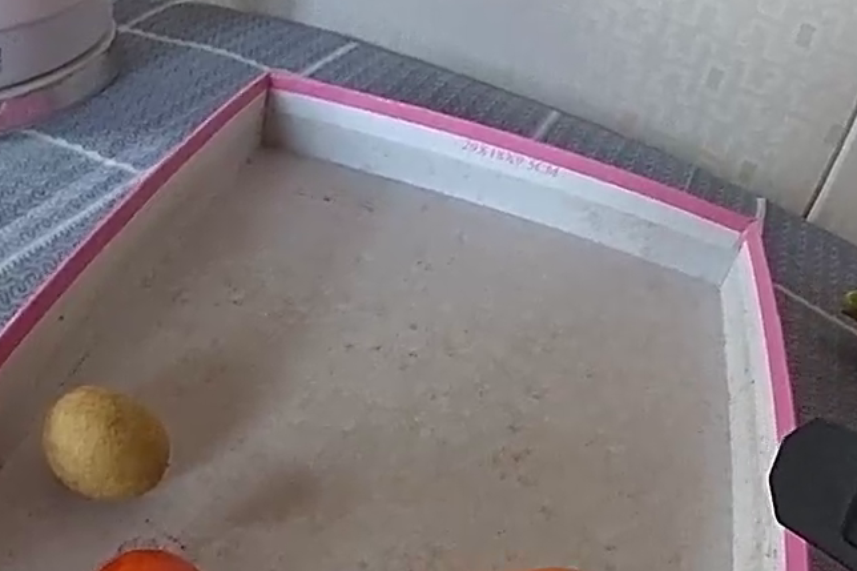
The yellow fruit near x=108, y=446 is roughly 28 millimeters across.
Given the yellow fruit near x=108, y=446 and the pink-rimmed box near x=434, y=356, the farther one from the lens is the pink-rimmed box.
